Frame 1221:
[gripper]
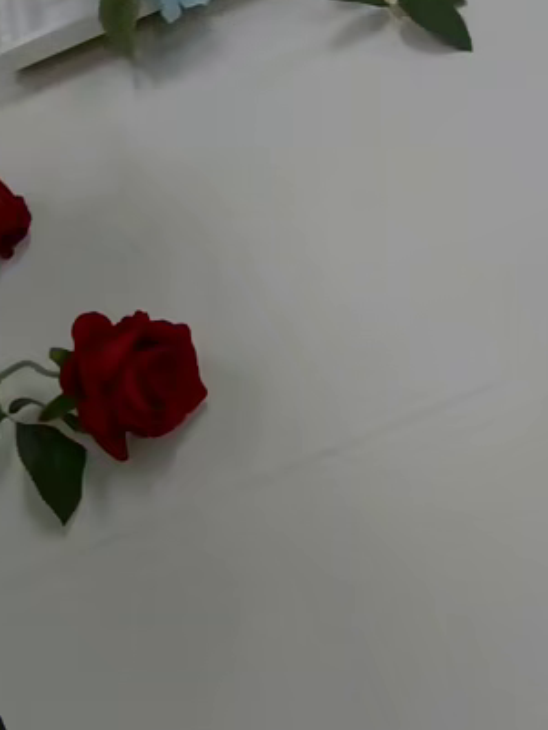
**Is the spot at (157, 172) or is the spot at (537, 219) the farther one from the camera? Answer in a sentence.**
As for the spot at (157, 172) and the spot at (537, 219), the farther away is the spot at (157, 172).

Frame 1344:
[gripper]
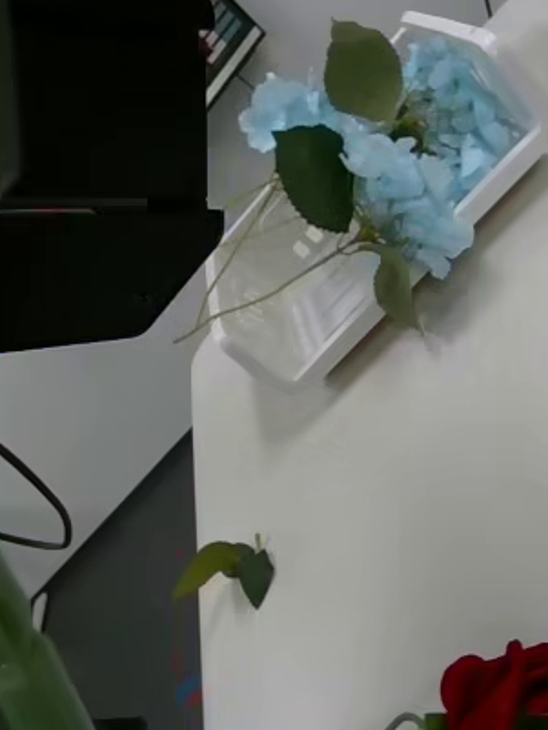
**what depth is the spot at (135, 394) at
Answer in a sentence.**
The z-distance from the camera to the spot at (135, 394) is 288 centimeters.

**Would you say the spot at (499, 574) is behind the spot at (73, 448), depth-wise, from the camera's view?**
no

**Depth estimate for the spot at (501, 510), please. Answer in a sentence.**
The depth of the spot at (501, 510) is 46 centimeters.

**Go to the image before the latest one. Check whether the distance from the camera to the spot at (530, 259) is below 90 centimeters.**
yes

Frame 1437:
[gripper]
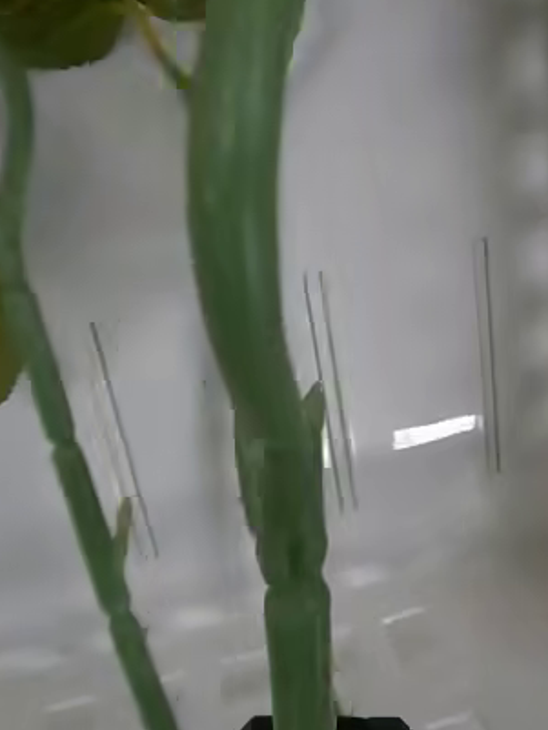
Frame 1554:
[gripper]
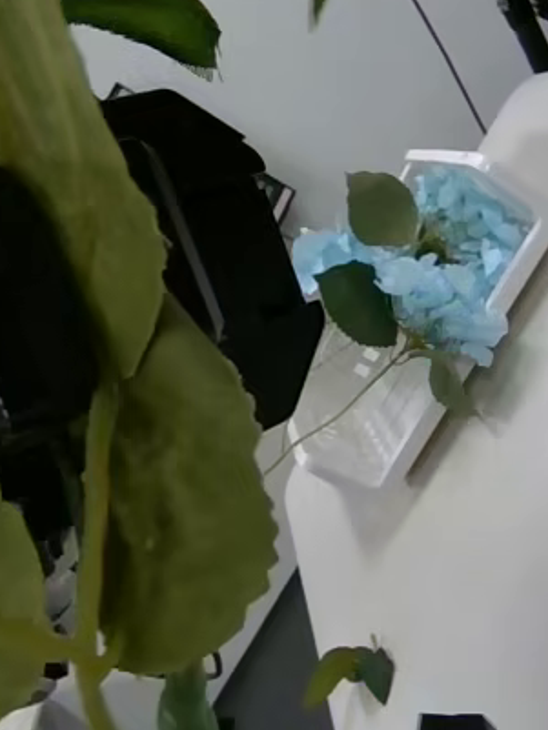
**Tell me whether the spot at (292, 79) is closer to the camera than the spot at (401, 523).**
no

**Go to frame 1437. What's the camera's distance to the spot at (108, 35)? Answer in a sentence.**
The spot at (108, 35) appears at a camera distance of 16 centimeters.

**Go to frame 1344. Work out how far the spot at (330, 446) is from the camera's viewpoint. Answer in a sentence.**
Relative to the camera, the spot at (330, 446) sits at a depth of 66 centimeters.

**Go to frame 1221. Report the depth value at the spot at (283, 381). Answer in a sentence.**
In camera coordinates, the spot at (283, 381) has a depth of 44 centimeters.

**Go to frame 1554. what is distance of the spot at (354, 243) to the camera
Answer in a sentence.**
Measured from the camera, the spot at (354, 243) is 83 centimeters away.

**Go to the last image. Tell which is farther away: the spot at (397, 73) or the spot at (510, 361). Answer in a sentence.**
Of the spot at (397, 73) and the spot at (510, 361), the one farther from the camera is the spot at (397, 73).

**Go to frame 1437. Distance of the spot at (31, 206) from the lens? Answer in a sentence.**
The distance from the camera to the spot at (31, 206) is 17 centimeters.

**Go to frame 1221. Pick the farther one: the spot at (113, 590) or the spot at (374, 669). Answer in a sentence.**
Between the spot at (113, 590) and the spot at (374, 669), the object deeper in the scene is the spot at (113, 590).

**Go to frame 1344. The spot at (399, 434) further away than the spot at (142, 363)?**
no

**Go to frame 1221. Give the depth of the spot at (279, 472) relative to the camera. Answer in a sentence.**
Looking through the camera, the spot at (279, 472) is about 41 centimeters away.

